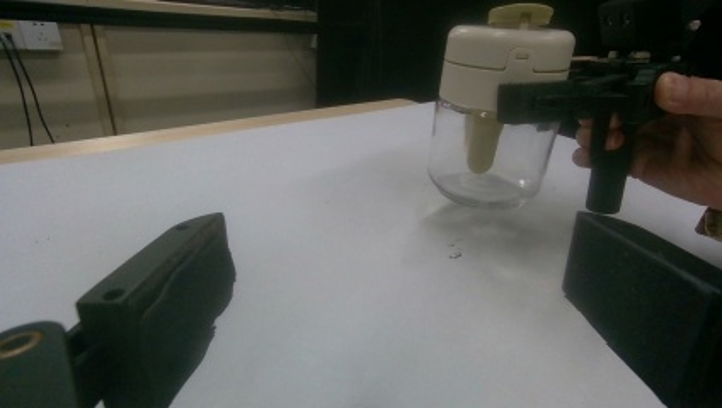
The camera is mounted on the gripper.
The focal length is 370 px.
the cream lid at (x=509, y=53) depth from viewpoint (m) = 0.218
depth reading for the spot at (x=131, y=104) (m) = 1.320
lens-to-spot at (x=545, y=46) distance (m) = 0.214
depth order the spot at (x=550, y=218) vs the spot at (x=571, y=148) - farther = spot at (x=571, y=148)
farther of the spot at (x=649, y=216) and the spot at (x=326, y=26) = spot at (x=326, y=26)
